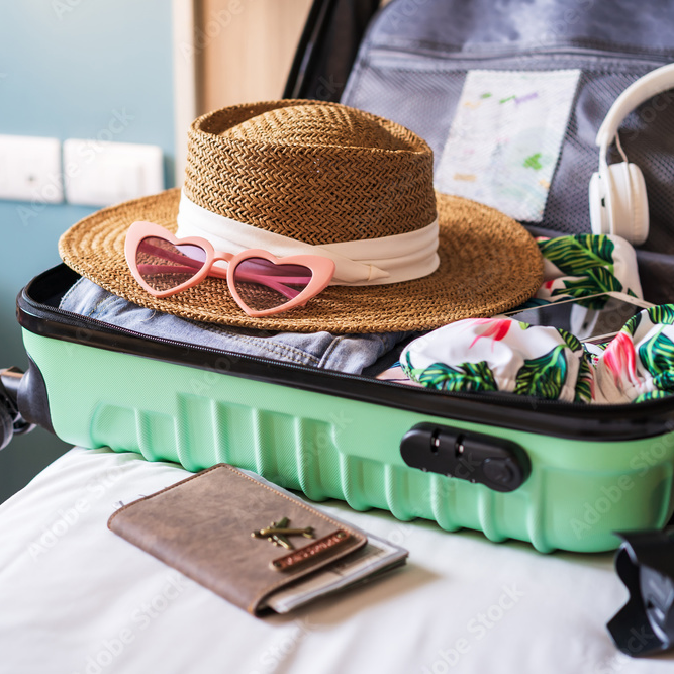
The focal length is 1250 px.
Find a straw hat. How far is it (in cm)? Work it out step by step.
Position in the image: (321, 213)
Edges: (75, 225), (540, 254)
Apparent size = sqrt((540 - 75)^2 + (254 - 225)^2) = 466 px
True size: about 32.9 cm
Distance from the camera = focal length * true size / apparent size = 1250 * 32.9 / 466 = 88.3 cm
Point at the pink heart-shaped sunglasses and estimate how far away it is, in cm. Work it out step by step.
Position in the image: (239, 270)
Edges: (124, 252), (326, 286)
Apparent size = sqrt((326 - 124)^2 + (286 - 252)^2) = 205 px
True size: about 14.1 cm
Distance from the camera = focal length * true size / apparent size = 1250 * 14.1 / 205 = 86.0 cm
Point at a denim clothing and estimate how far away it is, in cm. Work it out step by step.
Position in the image: (233, 339)
Edges: (61, 302), (379, 357)
Apparent size = sqrt((379 - 61)^2 + (357 - 302)^2) = 323 px
True size: about 21.6 cm
Distance from the camera = focal length * true size / apparent size = 1250 * 21.6 / 323 = 83.6 cm
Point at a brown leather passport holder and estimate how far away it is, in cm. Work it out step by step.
Position in the image: (226, 539)
Edges: (111, 516), (364, 545)
Apparent size = sqrt((364 - 111)^2 + (545 - 516)^2) = 255 px
True size: about 15.7 cm
Distance from the camera = focal length * true size / apparent size = 1250 * 15.7 / 255 = 77.0 cm
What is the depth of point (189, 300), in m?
0.85
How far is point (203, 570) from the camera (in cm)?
74.3
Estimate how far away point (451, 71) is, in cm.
114.7
